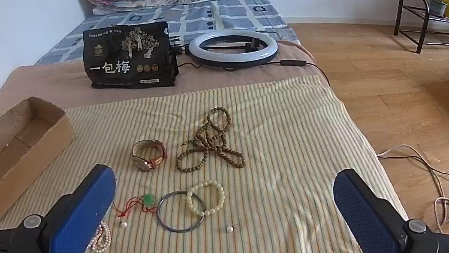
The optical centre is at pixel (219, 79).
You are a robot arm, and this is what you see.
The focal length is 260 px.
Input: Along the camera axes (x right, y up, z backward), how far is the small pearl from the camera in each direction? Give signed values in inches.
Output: 0.4, -7.2, -12.4
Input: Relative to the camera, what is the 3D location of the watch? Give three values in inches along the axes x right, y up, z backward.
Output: -4.9, -4.5, -17.0
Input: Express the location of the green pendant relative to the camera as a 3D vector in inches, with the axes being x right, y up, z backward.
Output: -5.0, -6.7, -13.9
